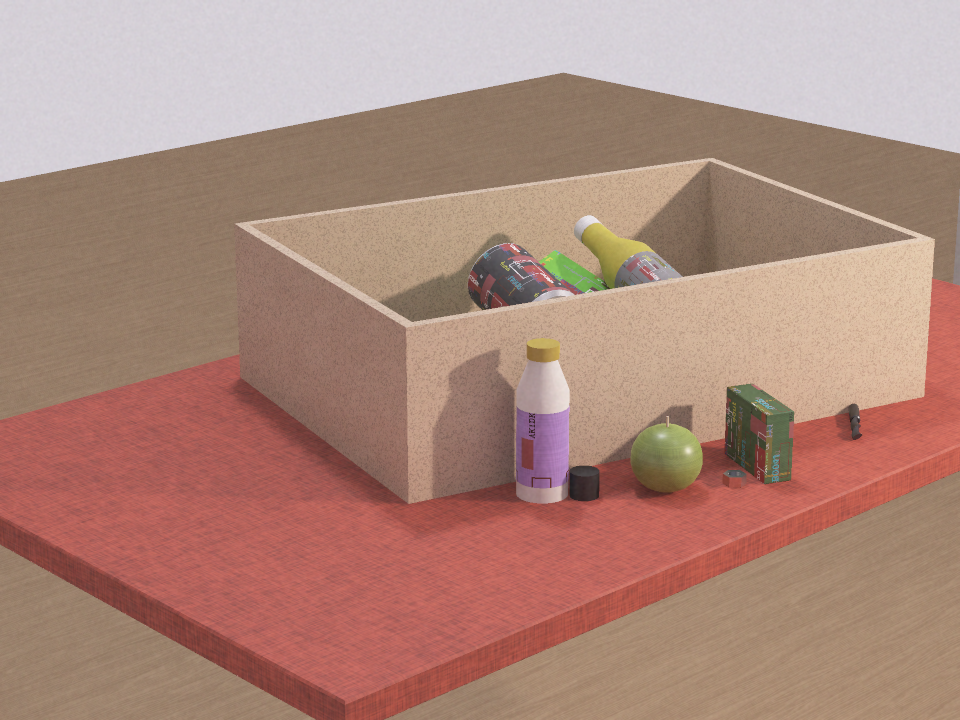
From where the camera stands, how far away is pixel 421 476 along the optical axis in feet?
6.569

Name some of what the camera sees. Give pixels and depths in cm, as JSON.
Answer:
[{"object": "cylinder", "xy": [584, 483], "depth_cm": 200.3}]

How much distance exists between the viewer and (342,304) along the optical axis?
206.6 cm

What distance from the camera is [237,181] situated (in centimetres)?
697.5

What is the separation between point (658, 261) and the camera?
2.259 metres

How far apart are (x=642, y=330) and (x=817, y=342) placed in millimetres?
213

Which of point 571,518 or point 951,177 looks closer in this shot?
point 571,518

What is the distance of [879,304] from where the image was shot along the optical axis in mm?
2209

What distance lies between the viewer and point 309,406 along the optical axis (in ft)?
7.146

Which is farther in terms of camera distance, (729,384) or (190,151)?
(190,151)

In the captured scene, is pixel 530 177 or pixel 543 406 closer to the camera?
pixel 543 406

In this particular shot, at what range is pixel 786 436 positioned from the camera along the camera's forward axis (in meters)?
2.038

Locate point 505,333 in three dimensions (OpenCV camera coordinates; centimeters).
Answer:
(2.3, -2.4, 200.2)

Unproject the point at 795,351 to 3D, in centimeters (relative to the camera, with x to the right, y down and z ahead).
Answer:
(31.4, -0.8, 217.4)

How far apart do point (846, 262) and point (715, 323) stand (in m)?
0.160

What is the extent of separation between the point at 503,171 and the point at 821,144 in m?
1.147

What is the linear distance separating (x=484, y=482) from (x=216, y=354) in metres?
3.377

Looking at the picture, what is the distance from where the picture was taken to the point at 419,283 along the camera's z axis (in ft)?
7.863
